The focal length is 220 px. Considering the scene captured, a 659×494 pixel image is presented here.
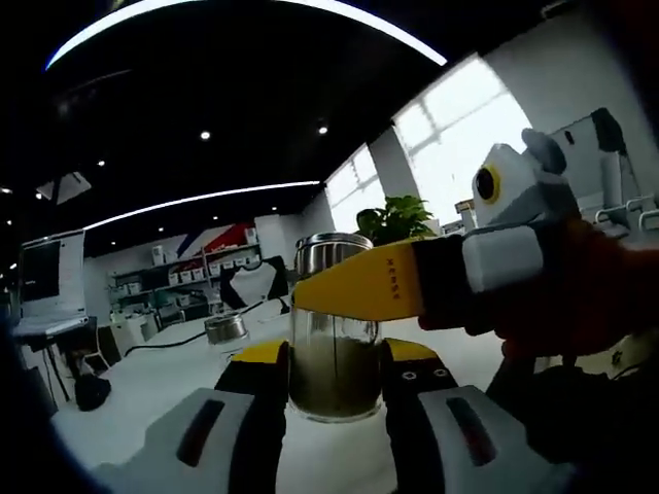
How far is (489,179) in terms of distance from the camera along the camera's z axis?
11.1cm

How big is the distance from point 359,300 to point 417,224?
40.20 inches

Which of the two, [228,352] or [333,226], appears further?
[333,226]

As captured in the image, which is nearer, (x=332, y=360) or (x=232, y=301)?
(x=332, y=360)

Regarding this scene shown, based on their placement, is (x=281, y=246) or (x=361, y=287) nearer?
(x=361, y=287)

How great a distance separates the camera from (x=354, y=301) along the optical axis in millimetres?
68

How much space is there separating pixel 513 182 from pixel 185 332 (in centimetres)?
87.2

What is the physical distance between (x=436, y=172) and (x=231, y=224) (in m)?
4.705

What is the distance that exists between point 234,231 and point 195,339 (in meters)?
5.062

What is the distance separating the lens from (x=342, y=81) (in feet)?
6.747

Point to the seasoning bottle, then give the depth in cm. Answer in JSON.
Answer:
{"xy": [333, 340], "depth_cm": 8.8}

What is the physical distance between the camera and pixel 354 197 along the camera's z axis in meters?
3.954

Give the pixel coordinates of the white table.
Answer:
(144,411)

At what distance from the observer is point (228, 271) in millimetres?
1274

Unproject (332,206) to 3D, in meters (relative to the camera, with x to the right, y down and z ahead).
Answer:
(-0.104, -0.859, 4.656)

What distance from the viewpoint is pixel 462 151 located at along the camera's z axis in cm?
201.3

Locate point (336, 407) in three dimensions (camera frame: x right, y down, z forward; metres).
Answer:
(0.000, 0.074, 0.079)

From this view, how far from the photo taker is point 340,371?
84 mm

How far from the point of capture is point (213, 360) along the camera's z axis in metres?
0.292
